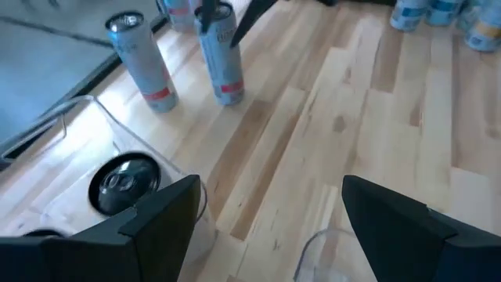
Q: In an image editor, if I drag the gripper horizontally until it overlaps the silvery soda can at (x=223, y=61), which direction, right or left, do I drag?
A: left
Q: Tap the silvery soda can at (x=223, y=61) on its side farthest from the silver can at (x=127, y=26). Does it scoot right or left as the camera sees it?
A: left
